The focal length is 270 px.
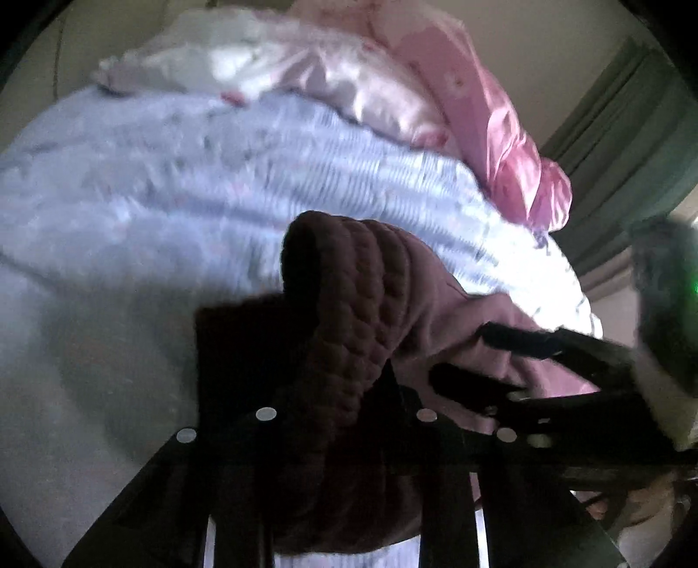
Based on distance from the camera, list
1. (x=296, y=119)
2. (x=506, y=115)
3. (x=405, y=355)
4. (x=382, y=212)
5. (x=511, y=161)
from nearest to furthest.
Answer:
(x=405, y=355), (x=382, y=212), (x=296, y=119), (x=506, y=115), (x=511, y=161)

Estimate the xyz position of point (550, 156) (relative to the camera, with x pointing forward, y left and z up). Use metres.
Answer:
(1.440, -1.633, 1.115)

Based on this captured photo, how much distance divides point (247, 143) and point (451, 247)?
29.6 cm

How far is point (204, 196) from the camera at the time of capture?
21.9 centimetres

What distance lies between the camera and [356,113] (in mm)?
406

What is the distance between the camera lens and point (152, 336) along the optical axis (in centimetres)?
15.0

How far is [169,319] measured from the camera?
0.540 feet

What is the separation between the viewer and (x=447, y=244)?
0.34 m

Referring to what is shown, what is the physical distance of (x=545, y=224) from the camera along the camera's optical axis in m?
0.68

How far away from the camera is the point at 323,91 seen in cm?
36.9

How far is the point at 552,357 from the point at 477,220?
0.935ft

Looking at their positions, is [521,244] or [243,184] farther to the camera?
[521,244]

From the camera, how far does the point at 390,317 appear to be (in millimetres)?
105

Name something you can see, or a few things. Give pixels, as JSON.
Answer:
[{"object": "green curtain", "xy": [632, 144]}]

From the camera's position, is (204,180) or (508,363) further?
(204,180)

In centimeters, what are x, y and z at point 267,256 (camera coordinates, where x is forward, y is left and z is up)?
(23.8, 7.2, 3.7)

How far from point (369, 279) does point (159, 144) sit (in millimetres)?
313

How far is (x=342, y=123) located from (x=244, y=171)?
25.5 centimetres
